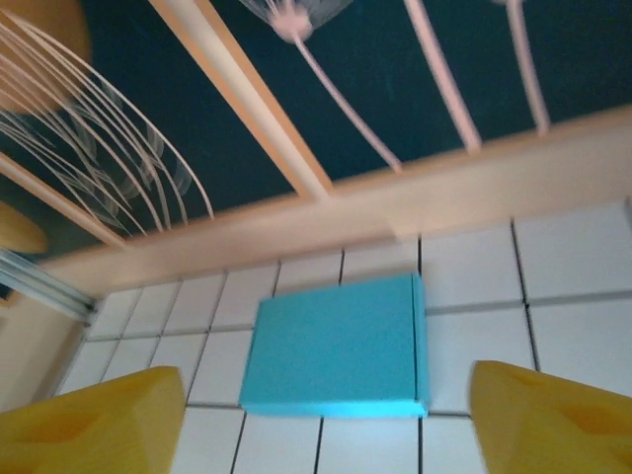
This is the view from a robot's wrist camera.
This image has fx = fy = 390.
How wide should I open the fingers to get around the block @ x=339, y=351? About 13.4 cm.
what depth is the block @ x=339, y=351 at About 39.3 cm.
